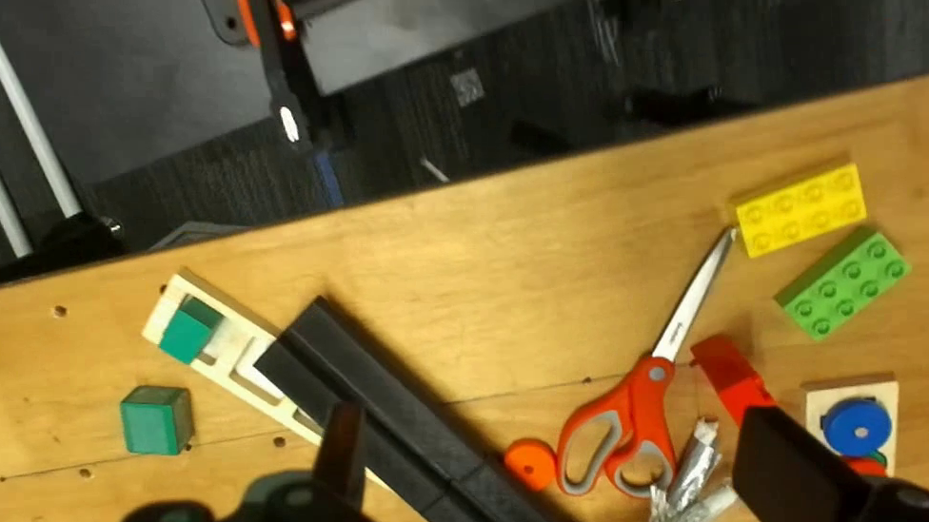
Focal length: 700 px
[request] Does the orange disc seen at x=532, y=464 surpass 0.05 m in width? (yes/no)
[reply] No.
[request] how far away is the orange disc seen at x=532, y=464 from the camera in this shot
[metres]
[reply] Roughly 0.495 m.
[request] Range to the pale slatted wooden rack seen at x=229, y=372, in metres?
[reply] Roughly 0.495 m.
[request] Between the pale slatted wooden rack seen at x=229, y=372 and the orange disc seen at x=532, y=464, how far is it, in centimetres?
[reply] Roughly 22.4 cm.
